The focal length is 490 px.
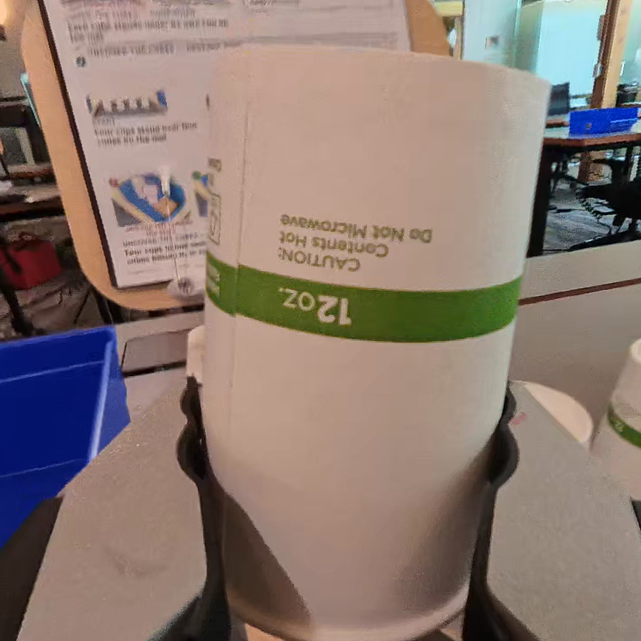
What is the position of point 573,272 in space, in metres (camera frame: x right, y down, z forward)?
(0.368, -0.065, 0.718)

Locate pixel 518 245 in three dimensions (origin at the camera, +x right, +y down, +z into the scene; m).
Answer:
(0.036, -0.013, 0.091)

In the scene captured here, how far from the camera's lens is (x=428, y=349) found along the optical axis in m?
0.08

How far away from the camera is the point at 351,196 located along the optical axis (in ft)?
0.26

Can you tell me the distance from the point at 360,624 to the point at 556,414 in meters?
0.15

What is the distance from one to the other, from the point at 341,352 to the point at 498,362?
0.111 ft

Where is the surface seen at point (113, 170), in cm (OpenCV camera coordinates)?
(-15.9, -11.0, 42.5)

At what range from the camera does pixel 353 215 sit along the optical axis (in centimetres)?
8.0

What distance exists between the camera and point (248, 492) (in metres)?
0.10

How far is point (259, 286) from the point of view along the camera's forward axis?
87mm

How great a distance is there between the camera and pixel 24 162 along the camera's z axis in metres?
4.41

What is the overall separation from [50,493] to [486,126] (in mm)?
387

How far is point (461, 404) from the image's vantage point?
0.09m

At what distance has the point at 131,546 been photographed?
75 millimetres

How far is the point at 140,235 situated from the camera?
16.77 inches
